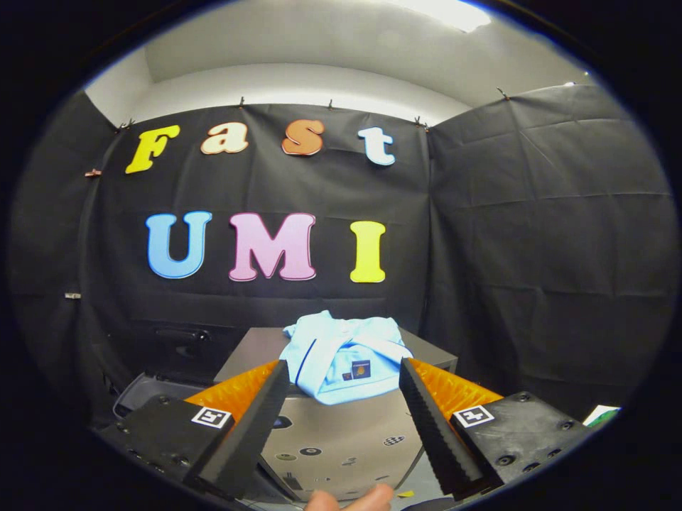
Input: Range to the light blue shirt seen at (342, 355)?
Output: 29.1 cm
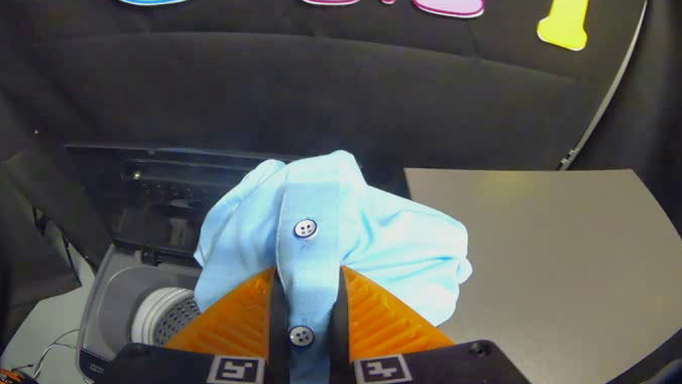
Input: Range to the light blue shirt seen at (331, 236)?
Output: 13.9 cm
